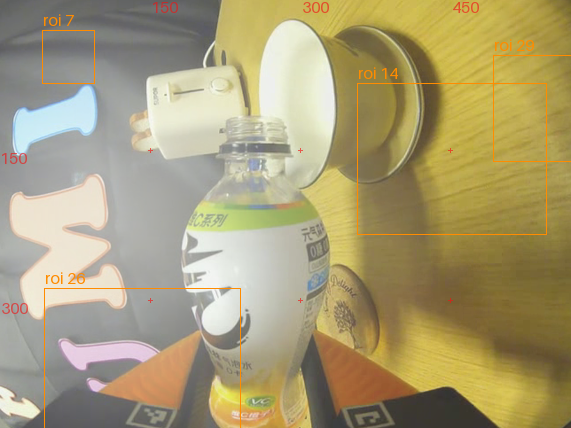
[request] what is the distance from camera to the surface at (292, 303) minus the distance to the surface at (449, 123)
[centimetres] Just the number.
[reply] -2.1
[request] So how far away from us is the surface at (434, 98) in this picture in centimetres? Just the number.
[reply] 11.2
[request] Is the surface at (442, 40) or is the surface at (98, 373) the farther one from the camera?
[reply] surface at (98, 373)
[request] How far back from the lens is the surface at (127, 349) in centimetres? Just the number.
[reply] 58.4
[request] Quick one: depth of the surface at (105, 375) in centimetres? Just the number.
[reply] 55.5
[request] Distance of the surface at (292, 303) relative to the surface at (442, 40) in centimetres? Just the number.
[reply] 14.2
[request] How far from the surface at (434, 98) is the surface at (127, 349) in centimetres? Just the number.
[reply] 82.3
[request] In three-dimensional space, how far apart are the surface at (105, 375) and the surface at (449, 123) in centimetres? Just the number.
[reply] 91.6
